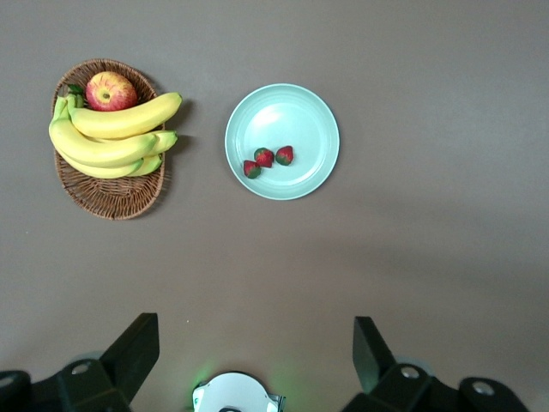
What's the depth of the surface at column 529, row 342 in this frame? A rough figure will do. It's roughly 66 centimetres from the lens.
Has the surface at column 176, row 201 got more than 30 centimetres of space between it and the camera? yes
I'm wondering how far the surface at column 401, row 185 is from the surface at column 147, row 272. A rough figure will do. Estimated: 53 centimetres.
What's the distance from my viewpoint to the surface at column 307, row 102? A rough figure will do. Its depth is about 57 centimetres.
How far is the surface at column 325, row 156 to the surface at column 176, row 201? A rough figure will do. roughly 29 centimetres
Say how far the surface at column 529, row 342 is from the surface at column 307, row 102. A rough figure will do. About 65 centimetres apart.
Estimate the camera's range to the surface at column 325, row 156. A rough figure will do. I'd estimate 59 centimetres.
